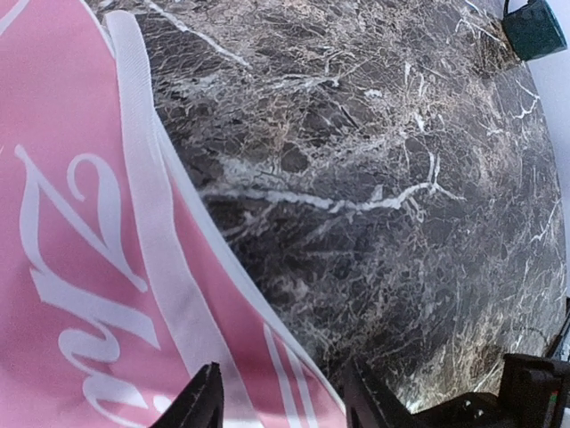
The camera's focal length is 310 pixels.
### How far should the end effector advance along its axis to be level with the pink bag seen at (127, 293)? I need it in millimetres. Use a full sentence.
Only counting the approach direction, the pink bag seen at (127, 293) is forward of the fingertip plane by 25 millimetres.

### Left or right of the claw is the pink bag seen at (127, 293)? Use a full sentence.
To bring the tool in line with the pink bag seen at (127, 293), nudge it left.

